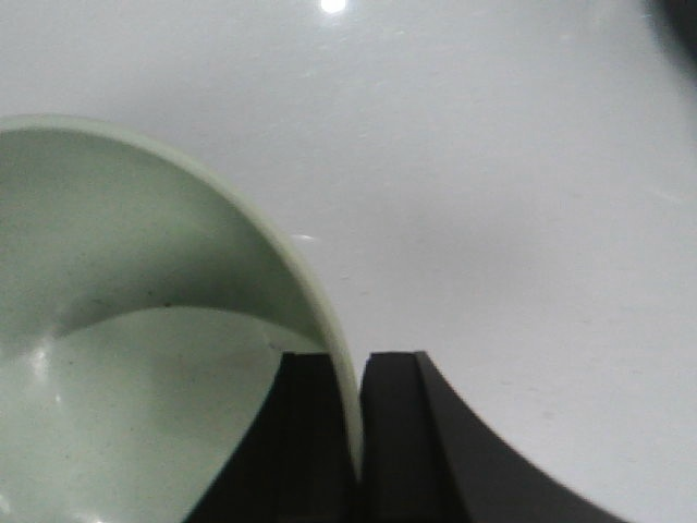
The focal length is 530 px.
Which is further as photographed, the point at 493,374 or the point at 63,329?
the point at 493,374

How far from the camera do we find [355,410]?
0.309 ft

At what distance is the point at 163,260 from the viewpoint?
15.6 centimetres

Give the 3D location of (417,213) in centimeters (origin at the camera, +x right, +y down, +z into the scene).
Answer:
(3.0, -1.5, 22.0)

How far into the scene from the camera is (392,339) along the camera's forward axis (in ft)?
0.711

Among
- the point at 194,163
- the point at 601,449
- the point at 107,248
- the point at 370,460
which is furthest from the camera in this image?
the point at 194,163

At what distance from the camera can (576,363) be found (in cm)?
20.8

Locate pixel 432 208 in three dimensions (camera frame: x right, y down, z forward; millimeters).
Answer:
(36, -16, 219)

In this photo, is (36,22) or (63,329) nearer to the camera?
(63,329)

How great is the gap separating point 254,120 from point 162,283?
98mm

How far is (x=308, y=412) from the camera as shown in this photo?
0.091 metres

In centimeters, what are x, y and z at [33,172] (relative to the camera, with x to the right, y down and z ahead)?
(-7.8, -1.9, 13.5)

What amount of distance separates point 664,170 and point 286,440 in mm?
194

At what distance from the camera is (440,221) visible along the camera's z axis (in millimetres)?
219

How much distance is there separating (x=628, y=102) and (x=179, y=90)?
187 millimetres

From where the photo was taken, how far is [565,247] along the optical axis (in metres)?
0.212

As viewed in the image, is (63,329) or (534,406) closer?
(63,329)

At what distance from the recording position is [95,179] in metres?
0.141

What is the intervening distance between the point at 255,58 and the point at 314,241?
84mm

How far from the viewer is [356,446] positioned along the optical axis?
88mm

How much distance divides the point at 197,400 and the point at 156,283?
1.43 inches

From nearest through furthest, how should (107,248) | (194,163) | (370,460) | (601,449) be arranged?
(370,460)
(107,248)
(601,449)
(194,163)
